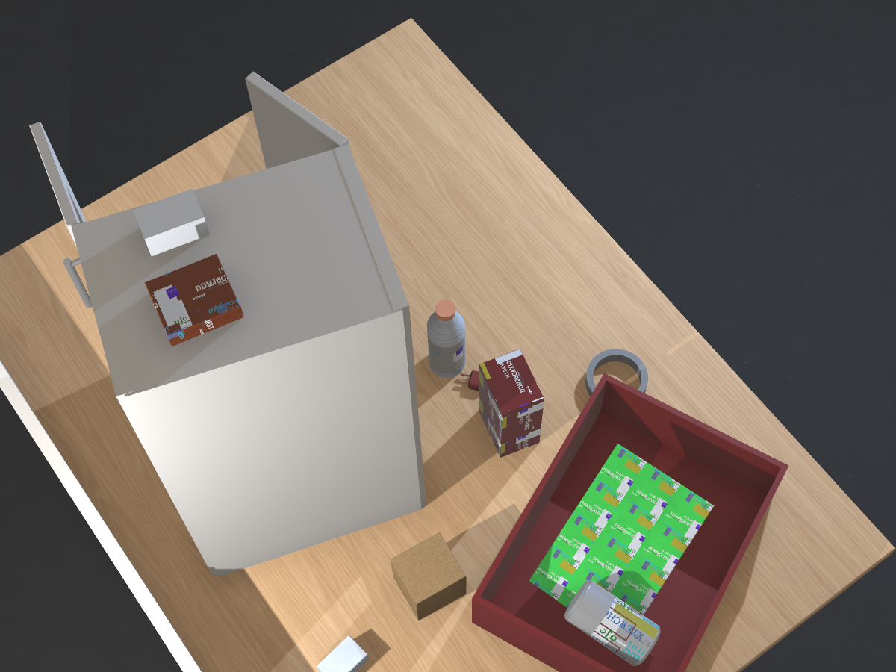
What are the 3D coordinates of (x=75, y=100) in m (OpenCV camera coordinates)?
(-0.922, -0.583, 3.529)

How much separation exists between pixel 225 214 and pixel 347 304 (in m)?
0.188

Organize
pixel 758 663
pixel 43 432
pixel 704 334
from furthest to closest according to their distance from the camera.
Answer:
pixel 704 334 → pixel 758 663 → pixel 43 432

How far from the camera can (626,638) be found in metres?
1.962

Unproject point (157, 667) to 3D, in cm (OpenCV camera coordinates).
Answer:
(-58.7, 67.2, 288.5)

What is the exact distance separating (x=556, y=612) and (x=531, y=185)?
744mm

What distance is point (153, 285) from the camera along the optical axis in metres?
1.581

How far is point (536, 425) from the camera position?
7.043 ft

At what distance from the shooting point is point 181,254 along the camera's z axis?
5.343 feet

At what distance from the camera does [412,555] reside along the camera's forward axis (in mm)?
2044

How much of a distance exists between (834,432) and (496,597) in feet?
4.160

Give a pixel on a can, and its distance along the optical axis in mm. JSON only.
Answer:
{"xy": [612, 623], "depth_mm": 1963}

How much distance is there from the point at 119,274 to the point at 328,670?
711mm

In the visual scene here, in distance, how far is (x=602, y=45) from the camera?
11.746 ft

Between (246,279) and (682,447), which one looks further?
(682,447)

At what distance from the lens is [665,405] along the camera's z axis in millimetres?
2107

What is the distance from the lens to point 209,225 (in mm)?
1645

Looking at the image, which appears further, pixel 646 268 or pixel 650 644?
pixel 646 268
